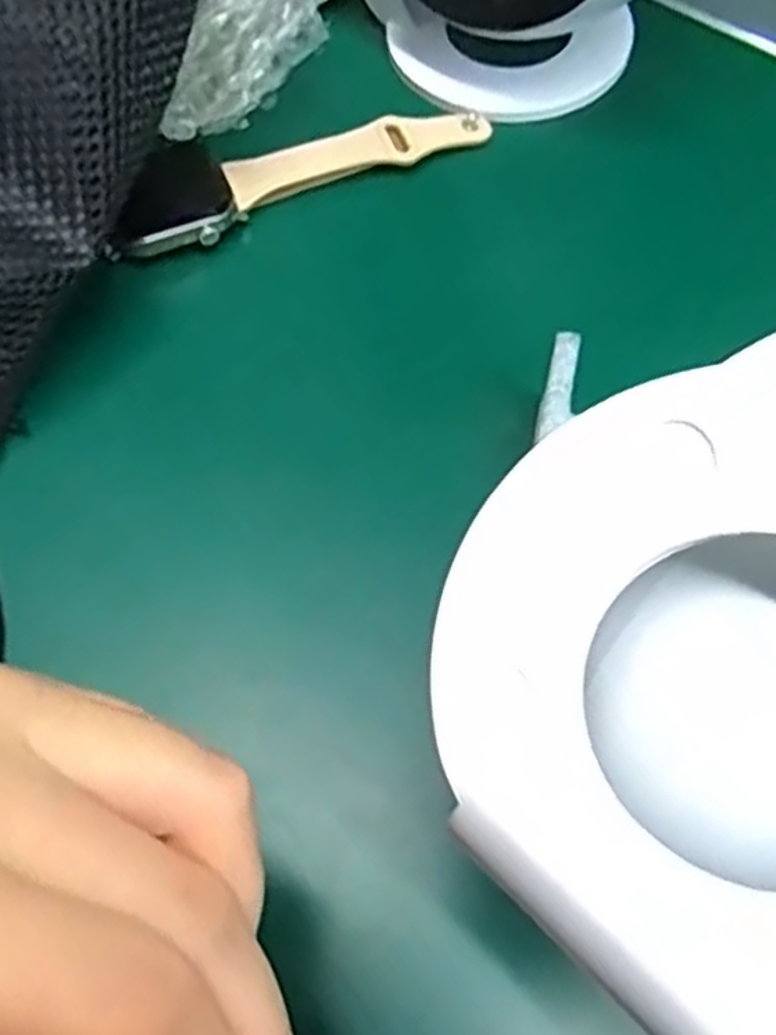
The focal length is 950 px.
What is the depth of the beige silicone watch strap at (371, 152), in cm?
31.0
